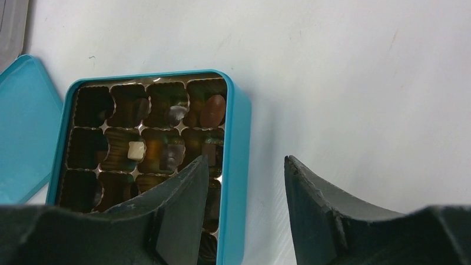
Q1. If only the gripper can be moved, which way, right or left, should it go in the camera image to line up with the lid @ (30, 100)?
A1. left

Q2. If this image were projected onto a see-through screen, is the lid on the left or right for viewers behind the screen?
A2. right

